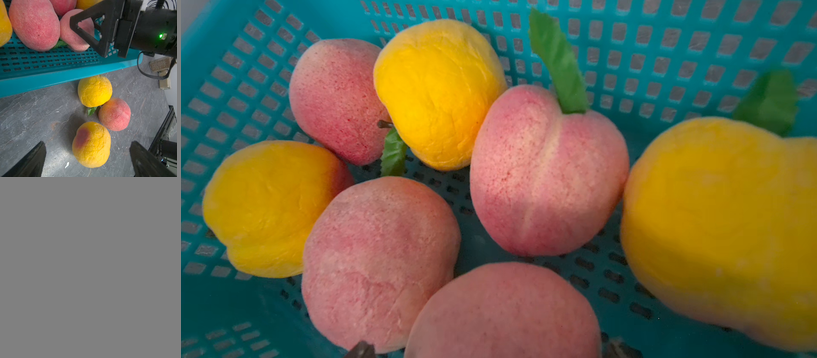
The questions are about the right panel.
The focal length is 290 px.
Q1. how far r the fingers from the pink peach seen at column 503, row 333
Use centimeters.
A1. ~0.7 cm.

